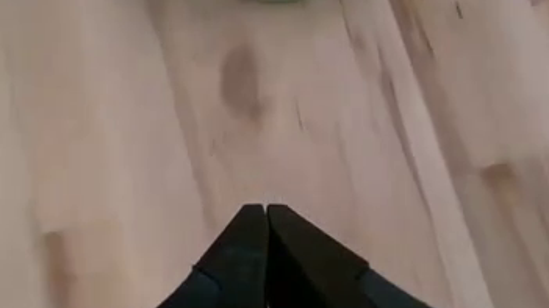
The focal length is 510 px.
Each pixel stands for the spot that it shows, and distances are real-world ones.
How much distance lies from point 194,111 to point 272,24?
0.160 feet

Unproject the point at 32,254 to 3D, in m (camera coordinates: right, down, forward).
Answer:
(-0.113, 0.047, 0.225)

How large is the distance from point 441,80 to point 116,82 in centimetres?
13.6

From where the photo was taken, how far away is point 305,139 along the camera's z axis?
0.200m

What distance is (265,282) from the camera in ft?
0.244

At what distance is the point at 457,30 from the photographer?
191 mm

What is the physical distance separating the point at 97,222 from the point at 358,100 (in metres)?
0.123

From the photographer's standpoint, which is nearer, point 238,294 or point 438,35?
point 238,294

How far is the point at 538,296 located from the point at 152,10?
0.186 m

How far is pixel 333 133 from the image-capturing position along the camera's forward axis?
7.79 inches

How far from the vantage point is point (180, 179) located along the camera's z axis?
8.32 inches

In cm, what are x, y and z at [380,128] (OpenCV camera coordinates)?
(3.9, -0.9, 19.4)

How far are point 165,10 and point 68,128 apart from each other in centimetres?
7.1

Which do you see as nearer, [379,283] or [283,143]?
[379,283]

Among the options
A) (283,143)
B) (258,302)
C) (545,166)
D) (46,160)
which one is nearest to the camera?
(258,302)

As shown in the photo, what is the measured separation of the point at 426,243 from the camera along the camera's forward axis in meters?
0.186

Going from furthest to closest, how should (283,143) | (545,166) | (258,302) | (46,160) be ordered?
(46,160), (283,143), (545,166), (258,302)

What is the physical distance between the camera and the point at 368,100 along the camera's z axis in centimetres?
19.6

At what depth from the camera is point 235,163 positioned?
0.677ft

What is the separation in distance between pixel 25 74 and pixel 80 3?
0.145 feet

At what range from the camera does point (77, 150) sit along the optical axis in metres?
0.225

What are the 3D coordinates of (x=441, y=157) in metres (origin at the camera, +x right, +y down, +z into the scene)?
(0.059, 0.001, 0.188)
